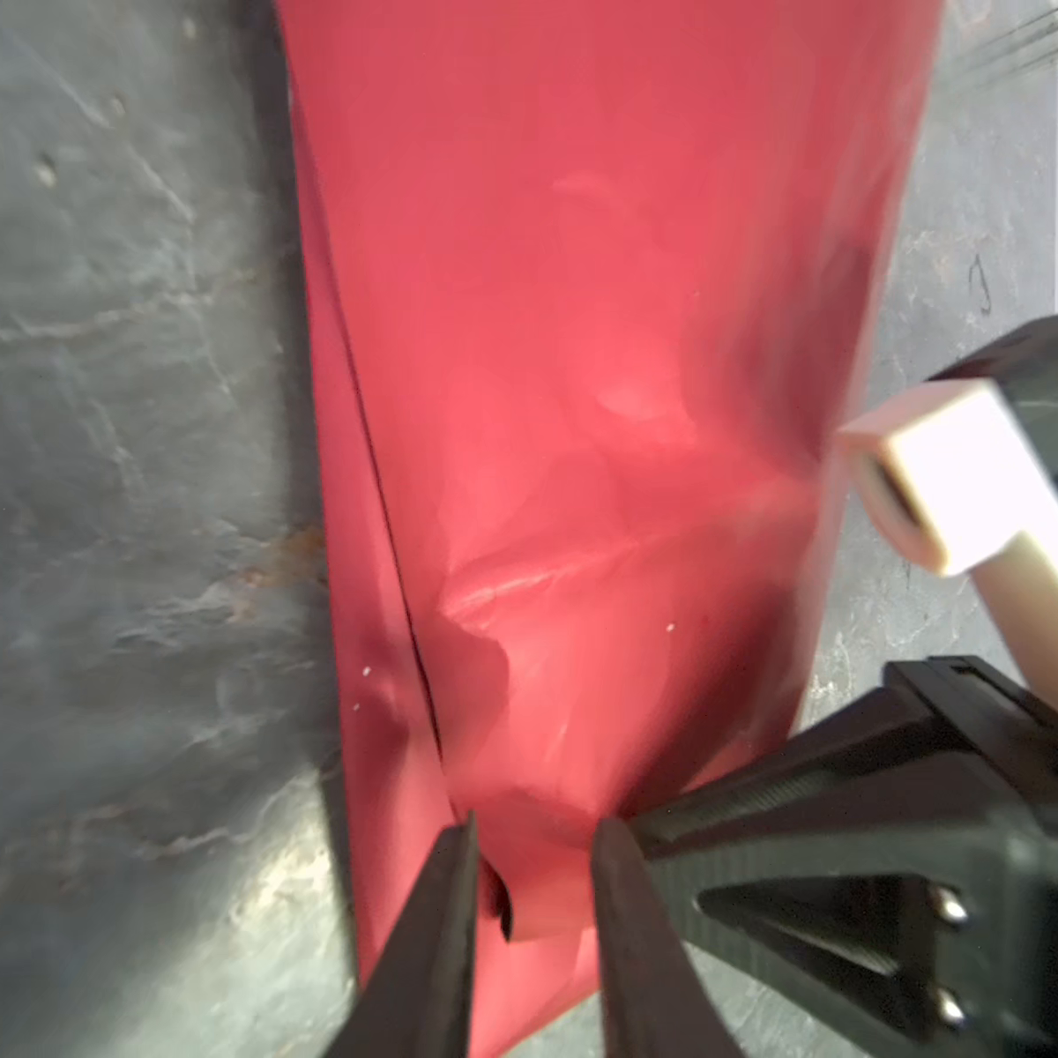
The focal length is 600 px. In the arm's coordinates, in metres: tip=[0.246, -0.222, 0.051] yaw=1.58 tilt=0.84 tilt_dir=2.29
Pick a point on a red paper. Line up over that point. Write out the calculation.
Red paper: pixel (601, 185)
Going straight down, the gripper lands at: (414, 800)
Gap right in the image ≈ 0.025 m
Gap up in the image ≈ 0.114 m
Image right, in the arm's axes = (cos(yaw), sin(yaw)) = (cos(1.58), sin(1.58)) = (-0.009, 1.000)
Image up, in the arm's axes = (-sin(yaw), cos(yaw)) = (-1.000, -0.009)
Move = gap right * image right + gap up * image up = 0.025 * (-0.009, 1.000) + 0.114 * (-1.000, -0.009) = (-0.114, 0.024) m
Target = tip + move = (0.246, -0.222) + (-0.114, 0.024) = (0.132, -0.198) m
Distance to move = sqrt((-0.114)^2 + 0.024^2) = 0.116 m
Lined up before the move (within 0.02 m)? 0.116 >= 0.02, so no
